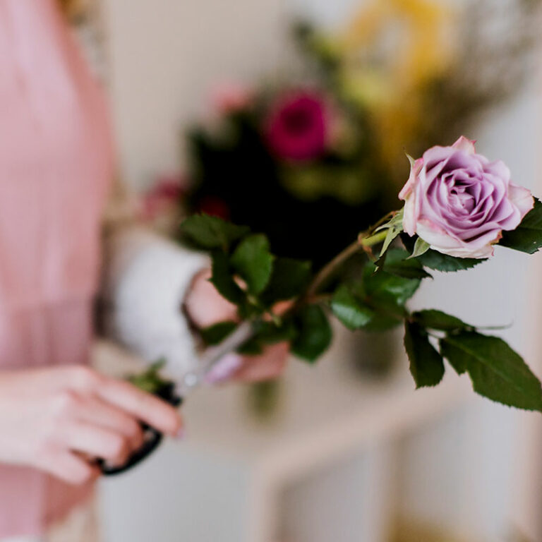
Report the point-to-point distance between the spot at pixel (x=175, y=308) and the scissors near (x=180, y=396).
about 11.0 cm
Range to the scissors?
about 78.0 cm
Which is nearer to us in this shot, the rose bloom near (x=462, y=201) or the rose stem near (x=309, y=296)?
the rose bloom
What's the 3D distance the rose bloom near (x=462, y=201) to the scissor handle near (x=147, y=437)?
about 36.1 cm
Estimate depth: the spot at pixel (x=175, y=308).
about 87.1 cm
Depth reading at the scissor handle near (x=147, y=437)?
about 80.2 cm
does the spot at pixel (x=119, y=213) sit further than 60 cm away from the lens
yes
depth from camera for the spot at pixel (x=24, y=288)
about 88.2 cm
